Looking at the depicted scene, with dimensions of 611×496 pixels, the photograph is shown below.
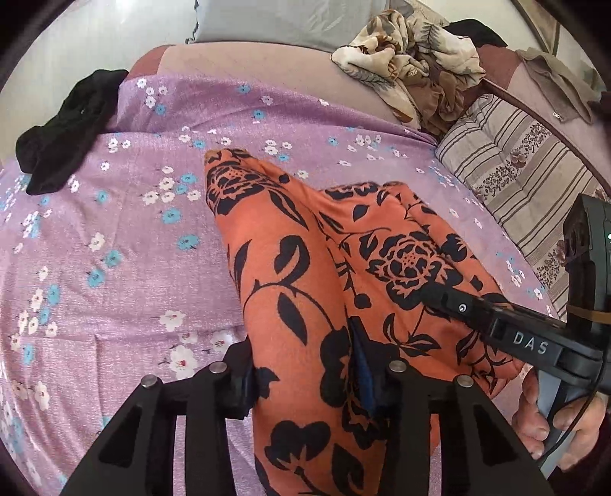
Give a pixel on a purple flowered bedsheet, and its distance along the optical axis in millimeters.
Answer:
(115, 267), 173 millimeters

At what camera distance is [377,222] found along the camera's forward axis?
7.48 inches

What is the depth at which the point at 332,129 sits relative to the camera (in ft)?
1.409

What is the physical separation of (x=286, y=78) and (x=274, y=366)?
0.516 m

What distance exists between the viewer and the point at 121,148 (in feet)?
0.922

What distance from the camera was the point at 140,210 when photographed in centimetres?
22.3

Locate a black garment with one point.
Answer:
(65,129)

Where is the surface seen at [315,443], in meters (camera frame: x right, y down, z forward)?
(0.004, 0.065, 0.065)

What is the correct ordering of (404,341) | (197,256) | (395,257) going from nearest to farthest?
(404,341) → (395,257) → (197,256)

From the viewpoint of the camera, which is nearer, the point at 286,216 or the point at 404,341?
the point at 286,216

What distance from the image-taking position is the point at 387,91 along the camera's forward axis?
435mm

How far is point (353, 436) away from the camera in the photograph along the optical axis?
0.074 m

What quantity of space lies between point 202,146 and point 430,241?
13.83 inches

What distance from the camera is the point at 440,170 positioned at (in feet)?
1.682

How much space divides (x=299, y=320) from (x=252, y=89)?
1.496 ft

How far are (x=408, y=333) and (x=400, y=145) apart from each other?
1.755ft

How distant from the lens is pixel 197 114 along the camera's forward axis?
362 mm

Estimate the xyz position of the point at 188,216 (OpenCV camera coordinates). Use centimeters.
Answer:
(-12.8, -5.0, 23.4)

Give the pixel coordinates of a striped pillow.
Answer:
(512, 172)
